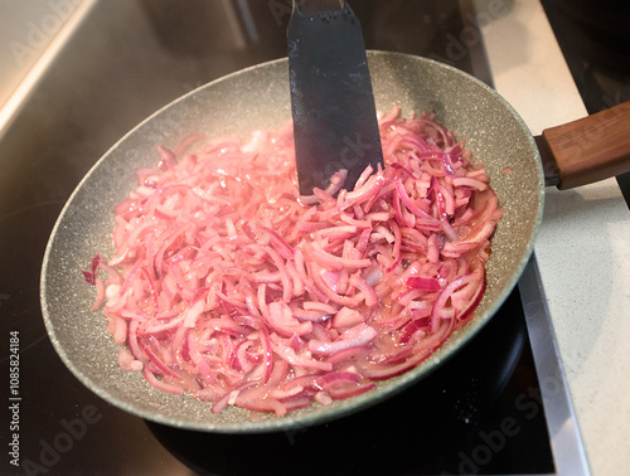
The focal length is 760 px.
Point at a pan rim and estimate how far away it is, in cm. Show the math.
Pixel: (305, 417)
Opposite edges: (56, 349), (539, 224)
Span in the image = sqrt((539 - 56)^2 + (349 - 224)^2) = 499 px
Actual span: about 23.1 cm
Depth = focal length * actual span / span in the image = 760 * 23.1 / 499 = 35.2 cm
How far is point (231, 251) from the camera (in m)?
0.451
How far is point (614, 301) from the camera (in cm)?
40.1
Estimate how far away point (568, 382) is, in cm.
37.9
